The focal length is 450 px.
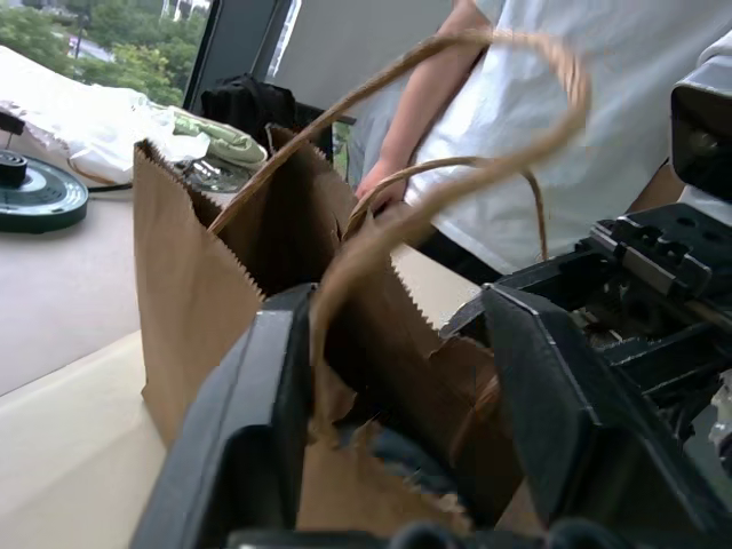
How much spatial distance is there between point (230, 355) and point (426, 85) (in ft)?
2.668

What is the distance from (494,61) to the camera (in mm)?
731

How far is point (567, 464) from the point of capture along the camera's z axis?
6.7 centimetres

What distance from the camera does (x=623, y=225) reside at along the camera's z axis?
15.5cm

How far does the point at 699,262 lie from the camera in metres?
0.133

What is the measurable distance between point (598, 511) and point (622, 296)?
0.349 ft

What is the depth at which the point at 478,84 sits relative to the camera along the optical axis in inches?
29.73

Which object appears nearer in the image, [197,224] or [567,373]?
[567,373]

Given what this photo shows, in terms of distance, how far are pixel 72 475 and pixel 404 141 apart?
755 mm

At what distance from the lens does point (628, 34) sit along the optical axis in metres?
0.646

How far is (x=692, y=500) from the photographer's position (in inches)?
2.31

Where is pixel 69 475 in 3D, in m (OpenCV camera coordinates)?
(-0.116, 0.078, 0.175)

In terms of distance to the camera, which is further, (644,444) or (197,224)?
(197,224)

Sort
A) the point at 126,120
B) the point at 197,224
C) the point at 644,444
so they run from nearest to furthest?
the point at 644,444, the point at 197,224, the point at 126,120

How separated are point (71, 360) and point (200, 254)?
143mm

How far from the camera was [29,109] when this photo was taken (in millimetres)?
433

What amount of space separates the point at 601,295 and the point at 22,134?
1.671 ft

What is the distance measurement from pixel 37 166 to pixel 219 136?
26.7 cm

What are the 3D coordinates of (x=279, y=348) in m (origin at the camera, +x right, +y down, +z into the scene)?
(-0.014, 0.012, 0.073)

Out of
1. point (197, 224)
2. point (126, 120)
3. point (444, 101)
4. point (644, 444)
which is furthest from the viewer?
point (444, 101)

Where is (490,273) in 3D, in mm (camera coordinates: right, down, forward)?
(216, -6, 768)

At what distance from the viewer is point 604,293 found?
0.527 feet
